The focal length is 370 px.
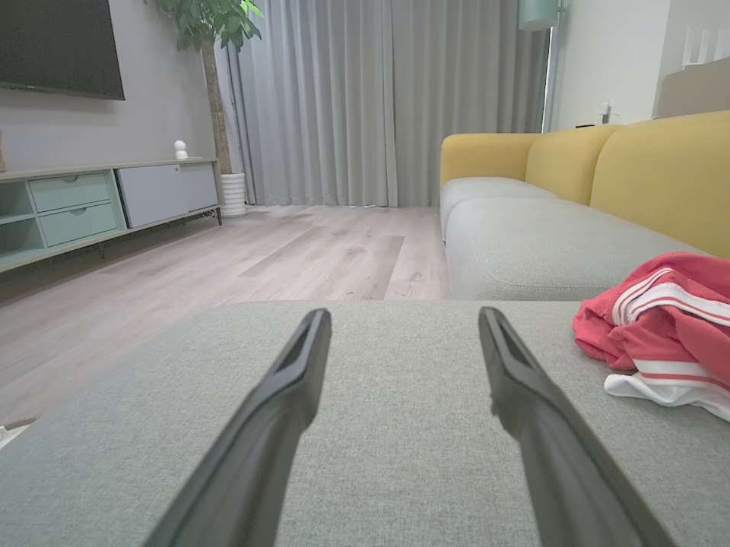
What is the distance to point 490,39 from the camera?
3.245 metres

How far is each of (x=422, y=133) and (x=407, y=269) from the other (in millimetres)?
2225

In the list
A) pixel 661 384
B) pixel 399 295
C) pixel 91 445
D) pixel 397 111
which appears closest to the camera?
pixel 661 384

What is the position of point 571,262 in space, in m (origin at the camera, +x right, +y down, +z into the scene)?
(0.397, -0.022, 0.681)

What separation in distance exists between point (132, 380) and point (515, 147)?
9.281 feet

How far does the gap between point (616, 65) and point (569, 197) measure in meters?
0.903

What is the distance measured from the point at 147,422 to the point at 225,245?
7.418 feet

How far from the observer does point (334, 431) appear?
0.851 feet

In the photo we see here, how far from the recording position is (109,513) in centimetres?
21.8

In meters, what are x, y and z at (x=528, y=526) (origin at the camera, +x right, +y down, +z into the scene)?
(0.086, 0.134, 0.180)

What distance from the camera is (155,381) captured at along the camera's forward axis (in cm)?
35.0

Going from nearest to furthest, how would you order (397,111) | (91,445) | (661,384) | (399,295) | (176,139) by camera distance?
(661,384)
(91,445)
(399,295)
(176,139)
(397,111)

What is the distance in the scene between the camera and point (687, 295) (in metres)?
0.248

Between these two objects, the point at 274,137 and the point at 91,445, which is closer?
the point at 91,445

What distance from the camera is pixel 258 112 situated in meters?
3.777

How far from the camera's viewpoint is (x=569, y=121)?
2679 mm

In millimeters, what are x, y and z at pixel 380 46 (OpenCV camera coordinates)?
(144, -2051, 3409)

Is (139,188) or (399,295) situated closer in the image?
(399,295)

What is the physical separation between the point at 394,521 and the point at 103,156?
2815 mm

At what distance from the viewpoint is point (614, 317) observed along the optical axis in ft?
0.932

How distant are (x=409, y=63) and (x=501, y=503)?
3838 mm

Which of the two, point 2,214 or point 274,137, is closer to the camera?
point 2,214

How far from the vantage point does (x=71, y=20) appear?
6.722ft
